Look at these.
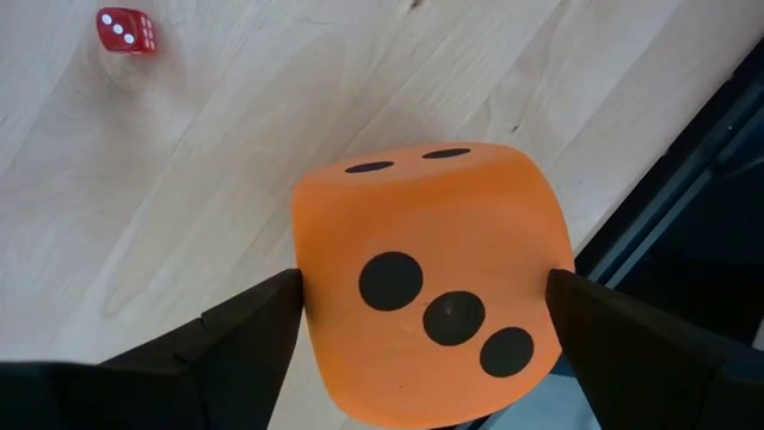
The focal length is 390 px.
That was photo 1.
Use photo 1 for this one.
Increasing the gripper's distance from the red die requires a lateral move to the right.
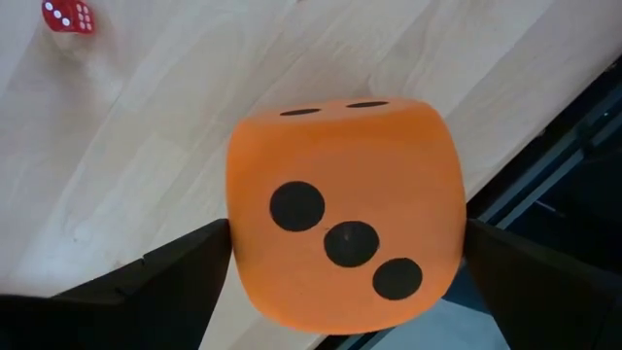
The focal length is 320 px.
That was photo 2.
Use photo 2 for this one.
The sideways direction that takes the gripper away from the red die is right.
